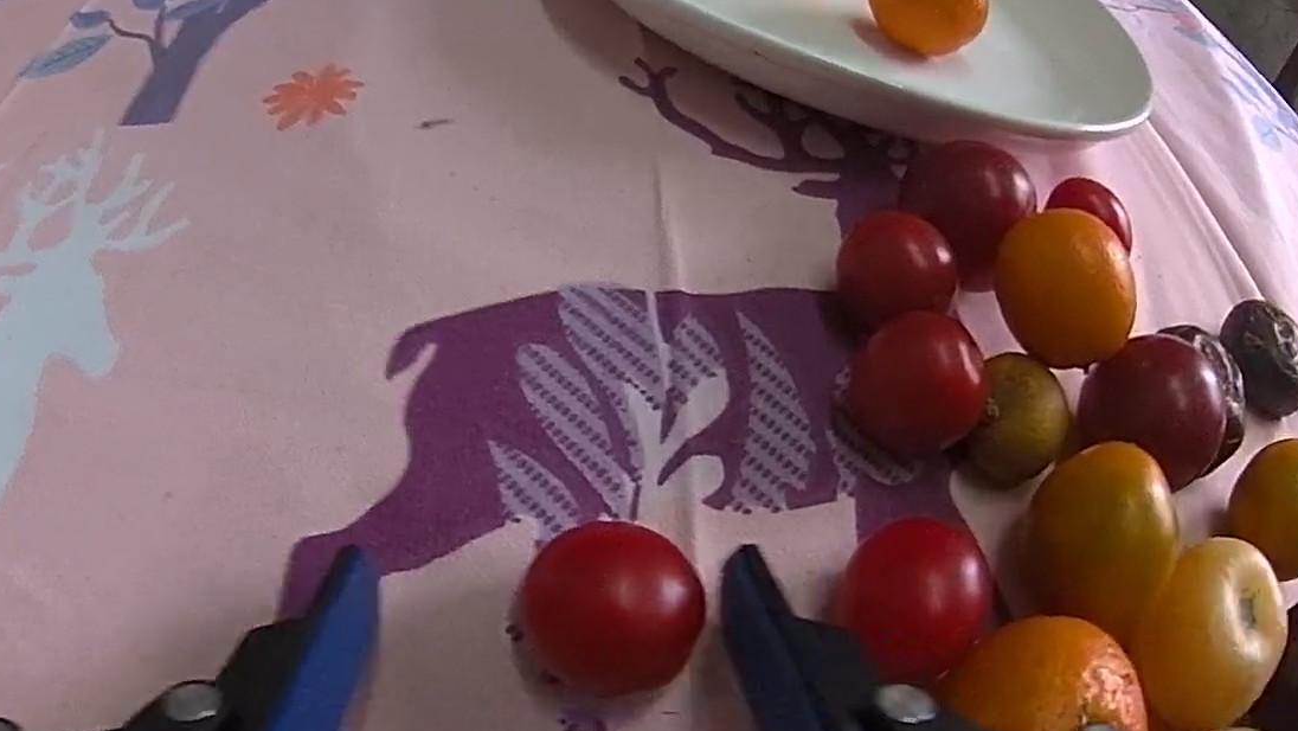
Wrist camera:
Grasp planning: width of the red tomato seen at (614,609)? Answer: roughly 3.0 centimeters
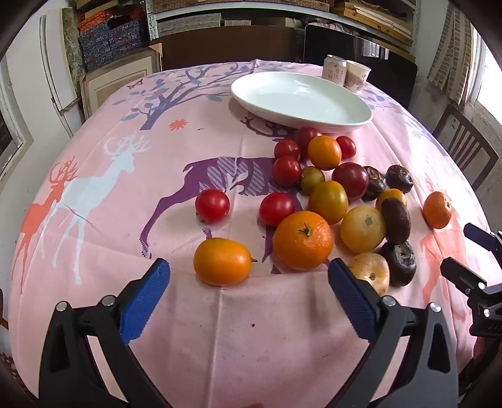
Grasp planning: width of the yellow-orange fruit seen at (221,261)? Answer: roughly 4.0 centimeters
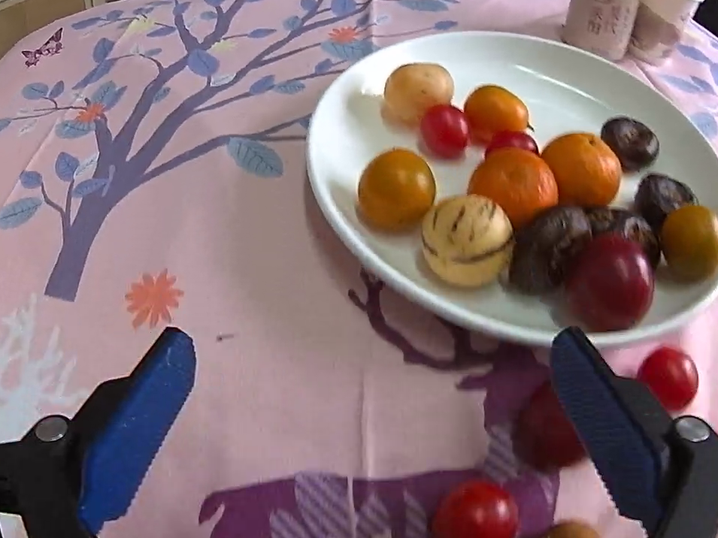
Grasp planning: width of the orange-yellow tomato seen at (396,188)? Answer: roughly 3.8 centimeters
